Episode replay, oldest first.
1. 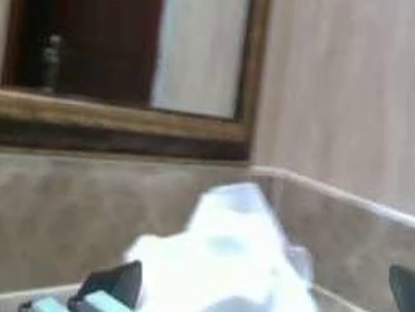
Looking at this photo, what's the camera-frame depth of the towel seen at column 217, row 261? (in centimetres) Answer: 51
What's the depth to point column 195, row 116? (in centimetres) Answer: 75
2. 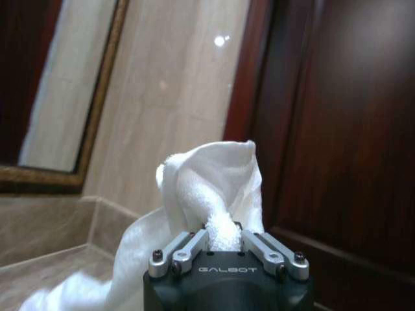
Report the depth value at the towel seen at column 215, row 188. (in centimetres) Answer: 21
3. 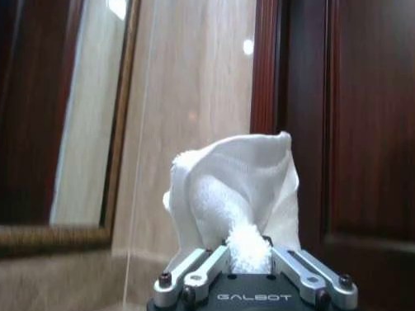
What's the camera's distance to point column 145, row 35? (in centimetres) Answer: 98
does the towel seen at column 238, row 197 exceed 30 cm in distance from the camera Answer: no
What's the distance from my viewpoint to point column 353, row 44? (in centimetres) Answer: 77
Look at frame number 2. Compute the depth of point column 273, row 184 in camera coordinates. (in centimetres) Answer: 72
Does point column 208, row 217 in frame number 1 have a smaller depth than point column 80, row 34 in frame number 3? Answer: yes
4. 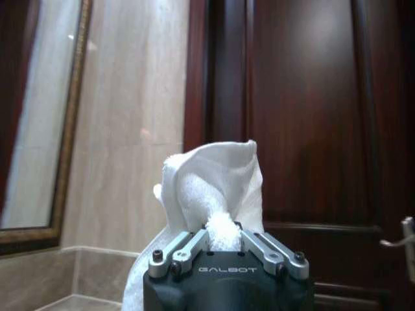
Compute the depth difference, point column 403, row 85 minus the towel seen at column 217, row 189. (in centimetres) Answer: 49
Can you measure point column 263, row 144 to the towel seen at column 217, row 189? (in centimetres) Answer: 60
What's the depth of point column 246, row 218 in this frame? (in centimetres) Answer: 22
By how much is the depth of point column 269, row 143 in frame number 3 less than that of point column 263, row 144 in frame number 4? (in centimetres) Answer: 56
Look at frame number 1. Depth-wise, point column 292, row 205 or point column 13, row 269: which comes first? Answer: point column 13, row 269
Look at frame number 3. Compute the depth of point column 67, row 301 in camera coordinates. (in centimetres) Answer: 66
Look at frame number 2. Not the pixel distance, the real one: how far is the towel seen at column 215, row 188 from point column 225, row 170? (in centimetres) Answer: 2
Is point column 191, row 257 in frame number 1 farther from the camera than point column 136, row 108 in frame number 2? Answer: no
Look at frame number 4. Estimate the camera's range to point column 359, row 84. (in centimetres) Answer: 74
